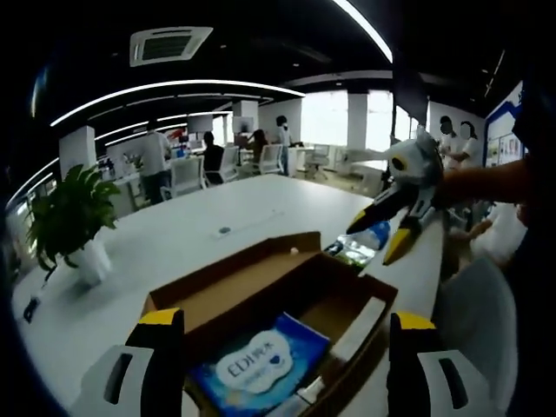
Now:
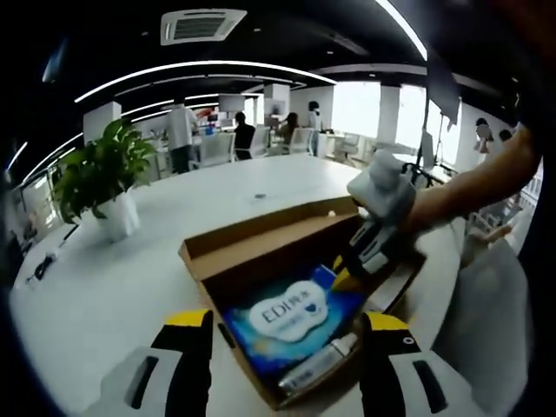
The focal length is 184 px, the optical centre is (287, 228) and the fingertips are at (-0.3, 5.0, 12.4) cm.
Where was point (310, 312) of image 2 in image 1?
[273, 364]
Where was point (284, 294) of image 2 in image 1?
[247, 347]
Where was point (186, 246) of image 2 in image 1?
[151, 299]
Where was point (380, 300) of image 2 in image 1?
[342, 351]
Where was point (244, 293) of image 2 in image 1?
[209, 349]
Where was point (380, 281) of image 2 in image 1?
[350, 320]
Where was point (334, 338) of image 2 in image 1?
[300, 387]
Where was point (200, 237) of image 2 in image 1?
[164, 289]
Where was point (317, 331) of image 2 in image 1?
[283, 381]
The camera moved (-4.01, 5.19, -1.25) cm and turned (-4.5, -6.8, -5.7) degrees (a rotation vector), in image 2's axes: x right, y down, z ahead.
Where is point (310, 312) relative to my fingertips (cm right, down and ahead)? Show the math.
In image 1: (273, 364)
Lens distortion: too large to triangulate
Estimated depth ≈ 22.1 cm
Right of the camera ≈ 2.9 cm
Down from the camera ≈ 11.0 cm
From the fingertips = (right, down, depth) − fingertips = (2.9, 11.0, 22.1) − (-0.3, 5.0, 12.4) = (3.2, 6.0, 9.7) cm
Between the fingers? no
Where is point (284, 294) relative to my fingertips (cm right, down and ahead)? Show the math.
In image 1: (247, 347)
Lens distortion: too large to triangulate
Estimated depth ≈ 24.4 cm
Right of the camera ≈ -0.4 cm
Down from the camera ≈ 9.3 cm
From the fingertips = (right, down, depth) − fingertips = (-0.4, 9.3, 24.4) − (-0.3, 5.0, 12.4) = (-0.1, 4.3, 12.0) cm
Between the fingers? no
